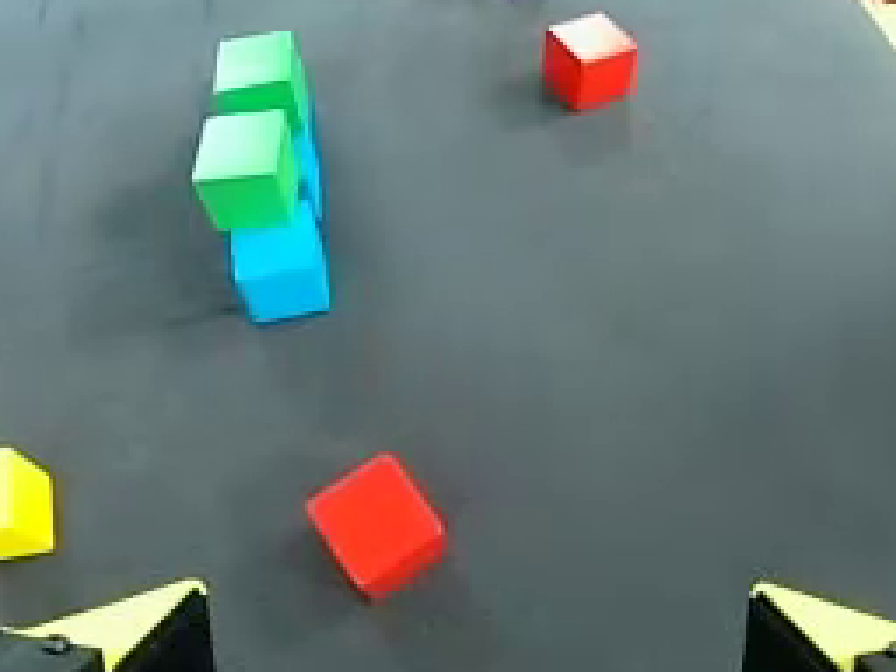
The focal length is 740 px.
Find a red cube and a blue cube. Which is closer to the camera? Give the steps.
Red cube: at (376, 519), depth ≈ 20.5 cm
Blue cube: at (281, 274), depth ≈ 24.8 cm
Depths: 20.5 < 24.8
Closer to the camera: red cube
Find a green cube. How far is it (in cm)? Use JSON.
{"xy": [243, 169], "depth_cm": 23.0}
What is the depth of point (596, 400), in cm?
25.6
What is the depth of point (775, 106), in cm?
33.1
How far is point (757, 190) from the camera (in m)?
0.304
